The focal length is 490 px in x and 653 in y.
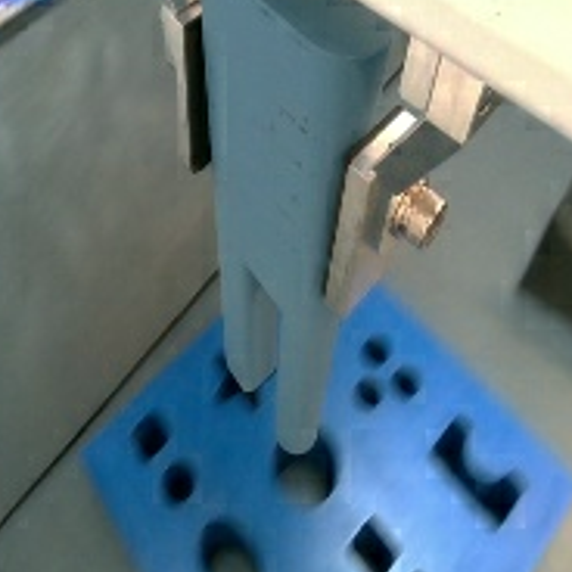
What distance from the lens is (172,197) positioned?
41.9 cm

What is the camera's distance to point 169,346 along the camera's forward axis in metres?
0.412

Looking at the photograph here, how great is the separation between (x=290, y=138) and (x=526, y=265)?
1.294ft

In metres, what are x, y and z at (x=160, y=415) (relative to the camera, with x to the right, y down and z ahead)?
(-0.088, 0.067, 0.331)

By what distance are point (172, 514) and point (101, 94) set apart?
252 mm

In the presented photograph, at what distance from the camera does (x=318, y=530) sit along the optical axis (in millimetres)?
296

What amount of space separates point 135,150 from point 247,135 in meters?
0.290

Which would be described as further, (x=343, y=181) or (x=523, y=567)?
(x=523, y=567)

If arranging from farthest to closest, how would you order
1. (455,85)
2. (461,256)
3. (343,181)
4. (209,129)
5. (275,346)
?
1. (461,256)
2. (275,346)
3. (209,129)
4. (343,181)
5. (455,85)

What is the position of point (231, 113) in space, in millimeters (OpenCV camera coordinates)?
(-16, -37, 140)

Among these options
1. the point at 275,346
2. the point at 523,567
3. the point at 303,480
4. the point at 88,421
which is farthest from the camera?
the point at 88,421

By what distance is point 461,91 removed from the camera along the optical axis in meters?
0.098

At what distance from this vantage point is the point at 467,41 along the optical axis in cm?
7.2

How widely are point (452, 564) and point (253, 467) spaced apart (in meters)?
0.125

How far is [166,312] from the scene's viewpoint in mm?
414

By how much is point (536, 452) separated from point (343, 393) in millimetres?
123

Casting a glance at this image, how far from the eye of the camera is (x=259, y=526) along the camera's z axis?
0.296 metres

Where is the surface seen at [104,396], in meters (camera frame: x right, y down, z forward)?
(-0.147, 0.067, 0.381)

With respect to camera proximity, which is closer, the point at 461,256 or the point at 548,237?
the point at 548,237

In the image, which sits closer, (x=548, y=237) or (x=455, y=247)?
(x=548, y=237)

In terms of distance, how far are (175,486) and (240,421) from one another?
56 millimetres

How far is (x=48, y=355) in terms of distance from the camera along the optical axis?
356 millimetres

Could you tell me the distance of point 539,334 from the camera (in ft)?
1.384
